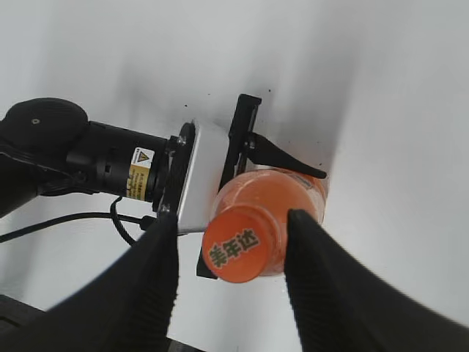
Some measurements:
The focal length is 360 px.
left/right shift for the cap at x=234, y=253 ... 0.001 meters to the right
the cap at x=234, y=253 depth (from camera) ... 0.141 meters
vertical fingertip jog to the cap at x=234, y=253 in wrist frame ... 0.017 meters down
